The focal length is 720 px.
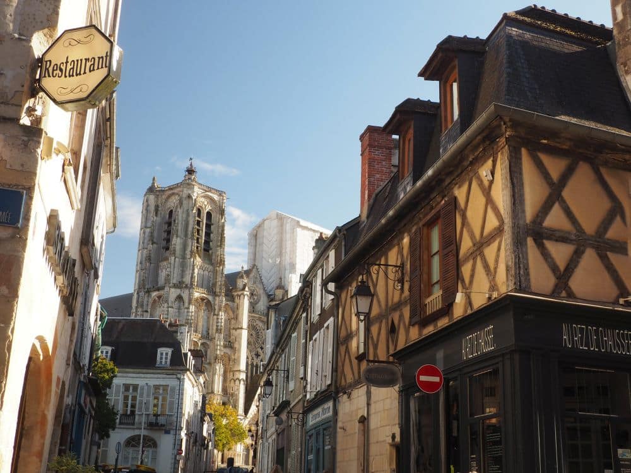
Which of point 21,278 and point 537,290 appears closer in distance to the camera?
point 21,278

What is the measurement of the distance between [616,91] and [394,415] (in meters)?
5.23

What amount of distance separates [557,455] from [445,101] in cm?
501

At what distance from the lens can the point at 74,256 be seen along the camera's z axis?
8594 millimetres

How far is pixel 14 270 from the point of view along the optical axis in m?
5.16

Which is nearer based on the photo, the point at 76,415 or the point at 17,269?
the point at 17,269

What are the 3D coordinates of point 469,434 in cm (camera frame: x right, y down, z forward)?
(167, 214, 773)

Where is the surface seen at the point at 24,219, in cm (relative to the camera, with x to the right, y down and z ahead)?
(-214, -13, 527)

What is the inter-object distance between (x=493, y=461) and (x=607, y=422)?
1175 mm

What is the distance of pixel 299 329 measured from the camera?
21.2m

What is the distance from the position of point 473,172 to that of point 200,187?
70.7 m

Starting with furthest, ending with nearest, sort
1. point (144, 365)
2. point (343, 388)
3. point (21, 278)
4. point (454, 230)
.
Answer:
point (144, 365)
point (343, 388)
point (454, 230)
point (21, 278)

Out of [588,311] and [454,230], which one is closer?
[588,311]

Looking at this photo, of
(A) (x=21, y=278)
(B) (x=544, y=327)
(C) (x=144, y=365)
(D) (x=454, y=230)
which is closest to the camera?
(A) (x=21, y=278)

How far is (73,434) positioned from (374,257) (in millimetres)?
7487

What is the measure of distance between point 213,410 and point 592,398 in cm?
5753

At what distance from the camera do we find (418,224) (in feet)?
32.4

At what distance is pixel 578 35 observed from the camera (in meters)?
9.47

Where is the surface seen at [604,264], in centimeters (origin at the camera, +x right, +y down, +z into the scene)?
(304, 30, 754)

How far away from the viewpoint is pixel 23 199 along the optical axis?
528 centimetres

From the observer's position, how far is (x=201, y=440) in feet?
158

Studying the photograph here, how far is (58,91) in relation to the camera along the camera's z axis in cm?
559

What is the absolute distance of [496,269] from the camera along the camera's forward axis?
7.45 metres
